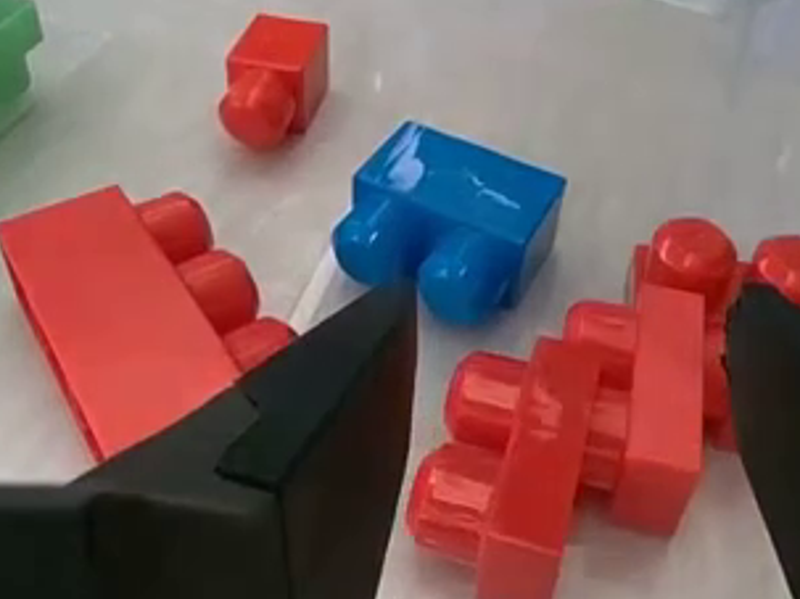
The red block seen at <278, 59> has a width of 39 millimetres.
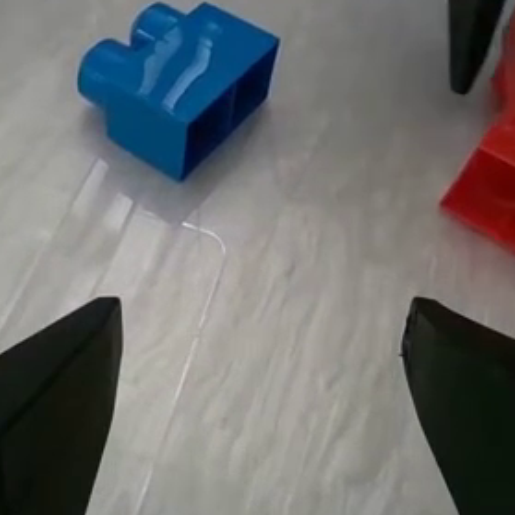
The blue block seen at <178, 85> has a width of 68 millimetres.
